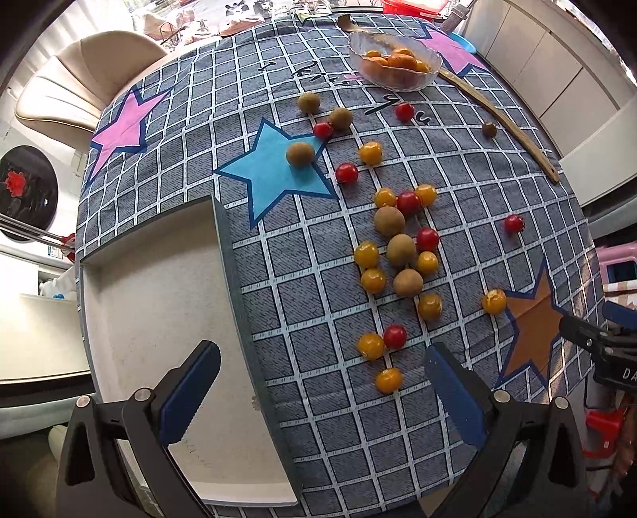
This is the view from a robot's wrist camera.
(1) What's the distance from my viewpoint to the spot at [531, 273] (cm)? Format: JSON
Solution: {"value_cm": 20.6}
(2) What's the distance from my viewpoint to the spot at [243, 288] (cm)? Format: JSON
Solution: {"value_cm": 21.6}
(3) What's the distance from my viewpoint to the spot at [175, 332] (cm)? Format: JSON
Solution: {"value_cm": 20.7}
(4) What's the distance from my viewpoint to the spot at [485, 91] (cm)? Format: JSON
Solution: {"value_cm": 25.1}
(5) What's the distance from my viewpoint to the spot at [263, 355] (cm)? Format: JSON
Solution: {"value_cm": 20.5}
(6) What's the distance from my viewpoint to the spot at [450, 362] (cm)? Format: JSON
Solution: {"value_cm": 8.3}
